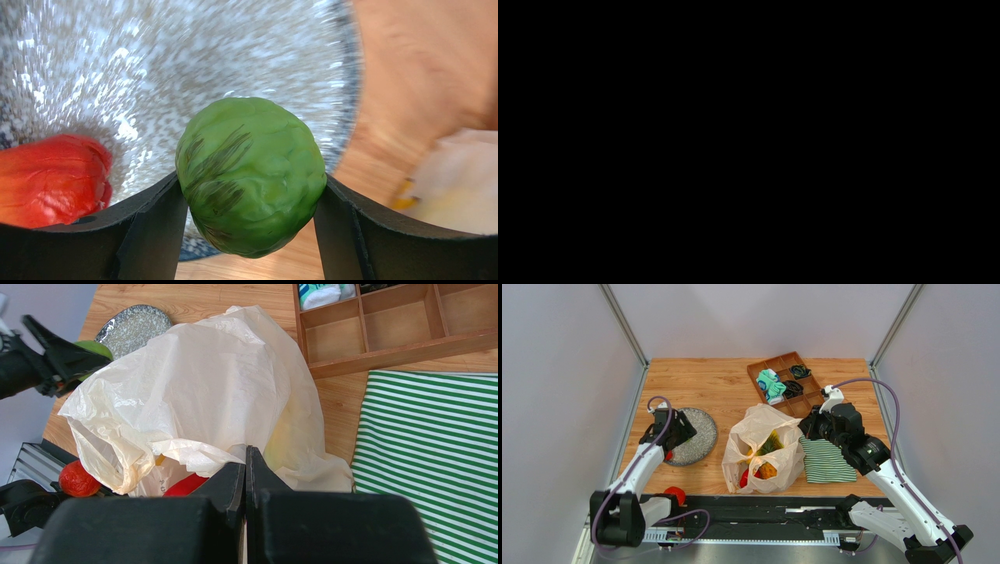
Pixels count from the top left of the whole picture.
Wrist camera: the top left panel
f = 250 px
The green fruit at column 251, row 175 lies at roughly 0.090 m from the camera.
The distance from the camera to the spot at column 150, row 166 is 0.192 m.
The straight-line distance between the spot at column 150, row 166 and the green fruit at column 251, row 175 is 0.129 m.
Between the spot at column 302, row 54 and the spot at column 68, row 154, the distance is 0.181 m.
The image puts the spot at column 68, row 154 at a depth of 0.133 m.
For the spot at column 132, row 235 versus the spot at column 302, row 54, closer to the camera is the spot at column 132, row 235.
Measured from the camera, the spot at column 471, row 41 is 0.292 m away.
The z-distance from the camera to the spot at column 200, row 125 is 0.103 m.
